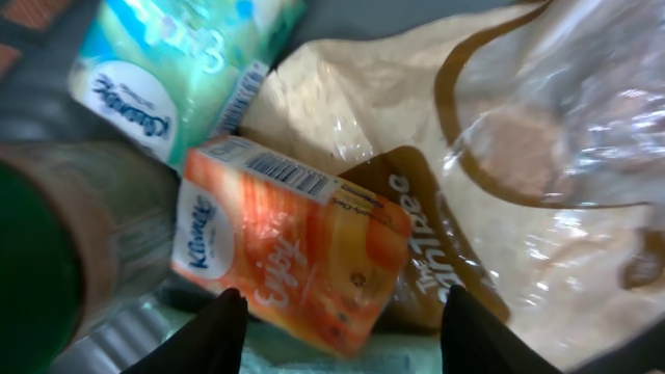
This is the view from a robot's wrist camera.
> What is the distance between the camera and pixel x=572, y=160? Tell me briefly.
Its depth is about 10.2 centimetres.
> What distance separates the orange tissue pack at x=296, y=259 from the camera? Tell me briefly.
Depth: 10.4 centimetres.
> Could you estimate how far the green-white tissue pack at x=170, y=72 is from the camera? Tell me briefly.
The depth is 11.2 centimetres.
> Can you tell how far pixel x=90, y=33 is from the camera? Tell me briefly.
It's roughly 11.3 centimetres from the lens.
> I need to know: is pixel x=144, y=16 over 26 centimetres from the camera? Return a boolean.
False
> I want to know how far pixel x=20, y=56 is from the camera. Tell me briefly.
The depth is 12.9 centimetres.
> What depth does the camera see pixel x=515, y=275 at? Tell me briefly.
Around 11.1 centimetres.
